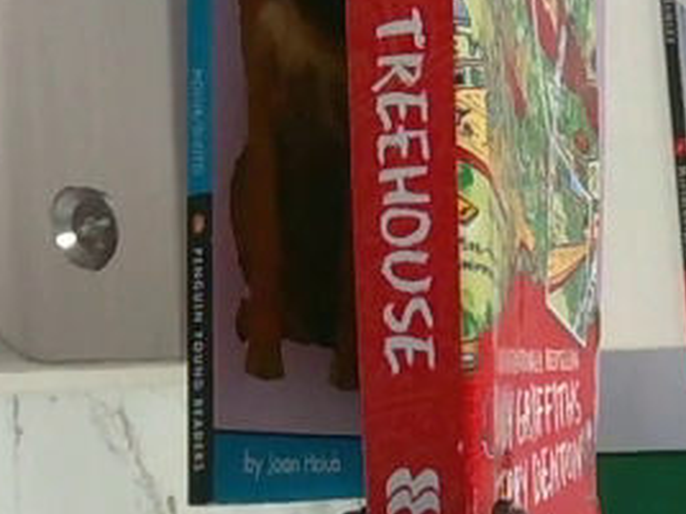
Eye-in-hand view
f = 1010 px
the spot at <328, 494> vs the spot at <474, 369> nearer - the spot at <474, 369>
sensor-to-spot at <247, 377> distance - 0.15 meters
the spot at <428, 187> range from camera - 0.13 meters
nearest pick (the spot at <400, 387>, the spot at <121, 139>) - the spot at <400, 387>
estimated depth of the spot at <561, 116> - 0.19 meters
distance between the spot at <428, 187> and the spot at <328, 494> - 0.06 meters
